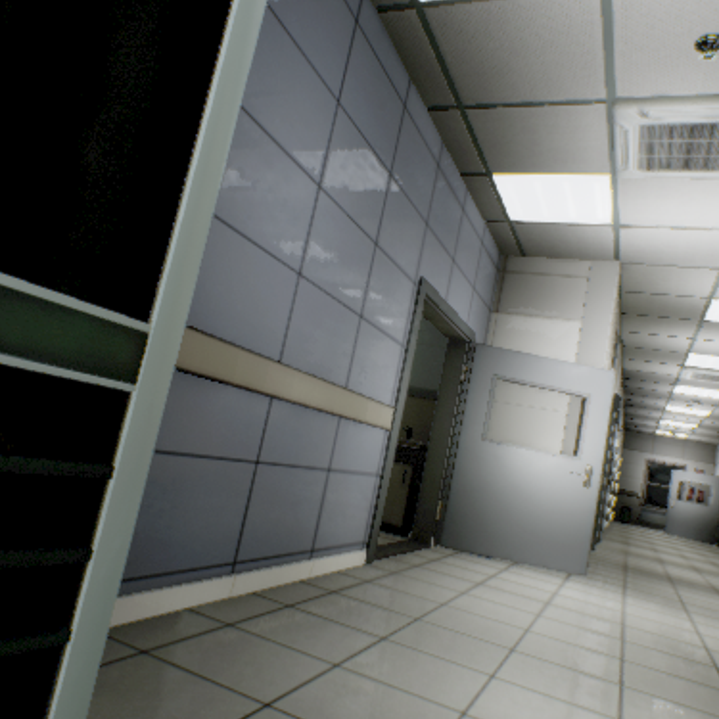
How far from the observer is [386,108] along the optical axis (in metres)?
3.84

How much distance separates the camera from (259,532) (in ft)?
10.3

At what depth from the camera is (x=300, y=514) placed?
11.5ft

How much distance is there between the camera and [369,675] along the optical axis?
2300mm

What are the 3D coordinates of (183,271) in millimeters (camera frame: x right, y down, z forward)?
(-338, -169, 1177)

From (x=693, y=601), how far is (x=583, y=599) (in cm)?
192

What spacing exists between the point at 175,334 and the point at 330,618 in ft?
7.16

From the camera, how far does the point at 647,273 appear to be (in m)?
6.72

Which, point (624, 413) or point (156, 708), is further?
point (624, 413)

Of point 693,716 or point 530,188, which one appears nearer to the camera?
point 693,716

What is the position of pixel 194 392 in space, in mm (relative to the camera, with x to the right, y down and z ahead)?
(-683, 135, 2552)

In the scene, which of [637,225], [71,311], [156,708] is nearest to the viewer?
[71,311]

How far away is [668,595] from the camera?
19.7 feet

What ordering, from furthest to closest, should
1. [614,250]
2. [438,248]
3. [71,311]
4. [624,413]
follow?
[624,413] → [614,250] → [438,248] → [71,311]

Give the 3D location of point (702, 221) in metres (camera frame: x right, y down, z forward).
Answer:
(2.97, -1.19, 5.26)

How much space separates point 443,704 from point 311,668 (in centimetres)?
49

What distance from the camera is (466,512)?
5.95m

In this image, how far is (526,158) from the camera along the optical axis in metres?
4.83

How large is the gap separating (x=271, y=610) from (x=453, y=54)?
3.35 m

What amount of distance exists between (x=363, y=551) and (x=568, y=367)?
302 cm

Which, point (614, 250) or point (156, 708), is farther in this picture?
point (614, 250)

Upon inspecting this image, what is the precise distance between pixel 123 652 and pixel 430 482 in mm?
4285

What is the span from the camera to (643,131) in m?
4.06
